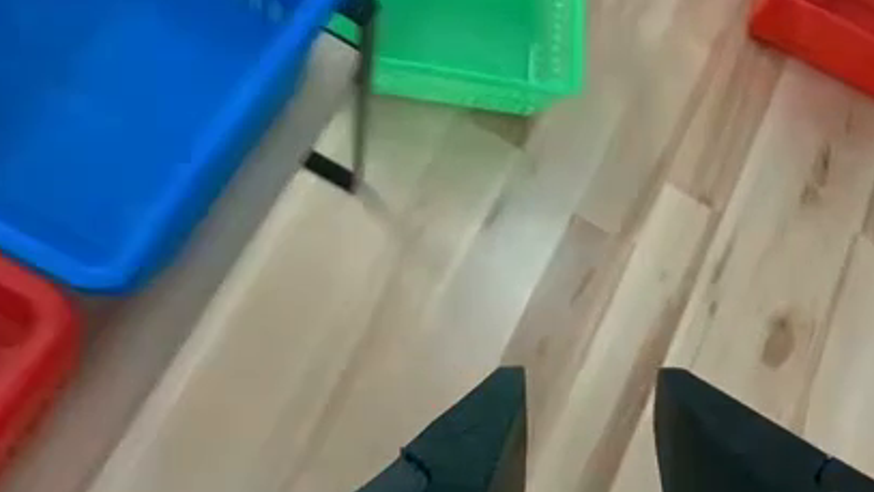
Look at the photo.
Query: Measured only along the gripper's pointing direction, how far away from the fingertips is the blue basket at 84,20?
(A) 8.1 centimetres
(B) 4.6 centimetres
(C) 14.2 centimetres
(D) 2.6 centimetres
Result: (C)
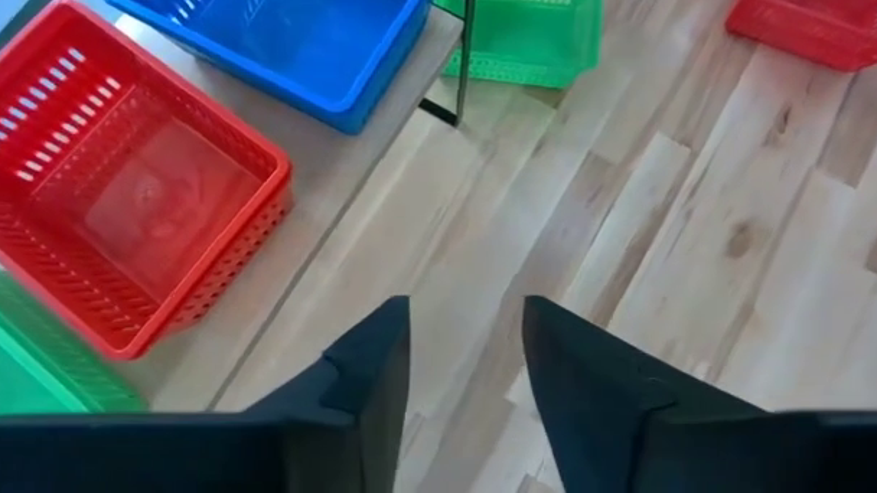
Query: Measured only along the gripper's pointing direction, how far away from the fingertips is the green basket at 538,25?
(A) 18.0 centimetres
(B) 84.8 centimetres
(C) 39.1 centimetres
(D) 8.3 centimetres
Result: (C)
